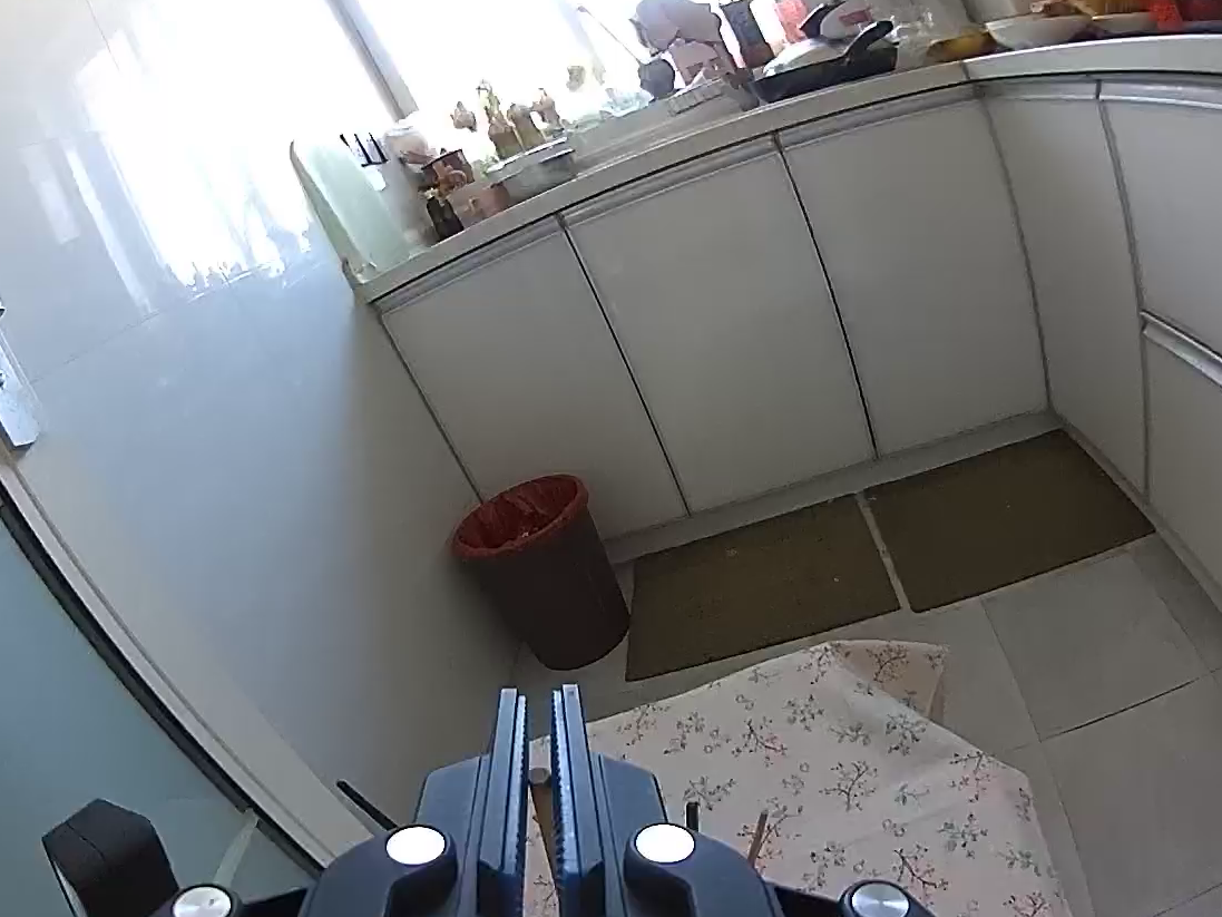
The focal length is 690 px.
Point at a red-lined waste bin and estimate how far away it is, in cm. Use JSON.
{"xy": [529, 544], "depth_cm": 113.6}
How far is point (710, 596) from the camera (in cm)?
128.1
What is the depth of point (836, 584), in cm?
114.6
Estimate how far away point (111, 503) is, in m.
0.629
